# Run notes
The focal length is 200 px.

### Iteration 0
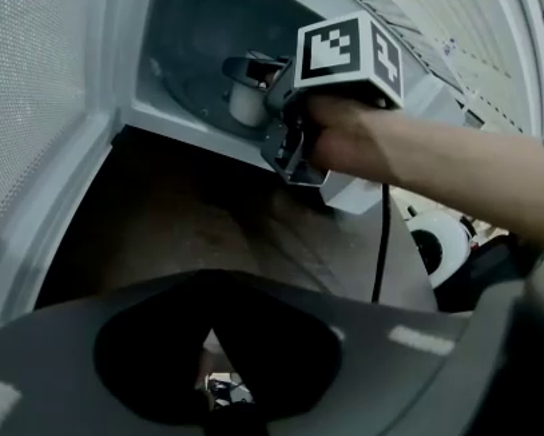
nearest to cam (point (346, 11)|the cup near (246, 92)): Point (346, 11)

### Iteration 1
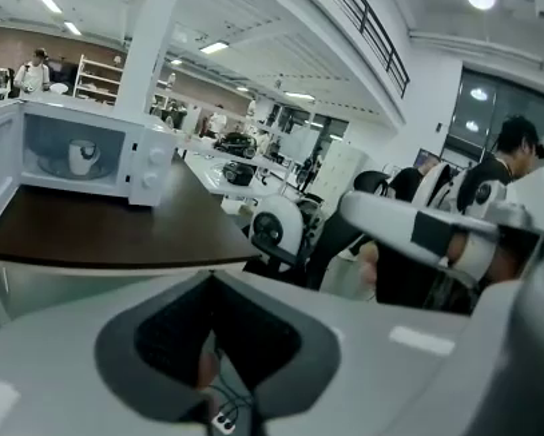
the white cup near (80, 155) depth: 355 millimetres
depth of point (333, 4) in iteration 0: 129 millimetres
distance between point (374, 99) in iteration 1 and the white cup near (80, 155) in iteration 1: 3883 millimetres
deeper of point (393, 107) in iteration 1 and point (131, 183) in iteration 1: Point (393, 107) in iteration 1
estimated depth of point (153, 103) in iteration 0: 191 millimetres
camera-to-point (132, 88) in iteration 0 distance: 158 millimetres
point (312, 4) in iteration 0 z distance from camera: 127 millimetres
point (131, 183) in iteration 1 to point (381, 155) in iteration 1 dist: 5299 millimetres
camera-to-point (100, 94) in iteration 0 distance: 116 millimetres
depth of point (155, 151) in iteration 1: 430 millimetres
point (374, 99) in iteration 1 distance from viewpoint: 2990 millimetres
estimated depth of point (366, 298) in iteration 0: 304 millimetres
